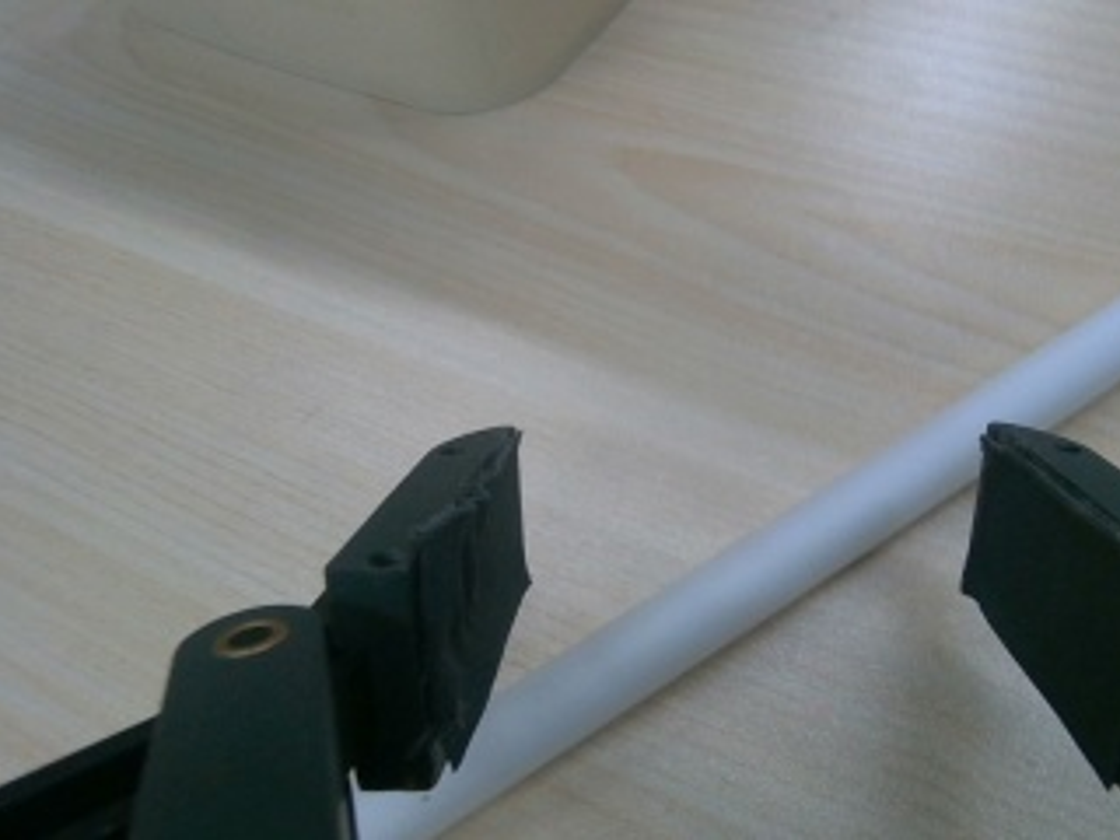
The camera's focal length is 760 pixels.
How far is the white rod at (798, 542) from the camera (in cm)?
11.9
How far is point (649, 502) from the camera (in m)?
0.132
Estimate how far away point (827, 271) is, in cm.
15.3
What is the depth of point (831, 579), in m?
0.124
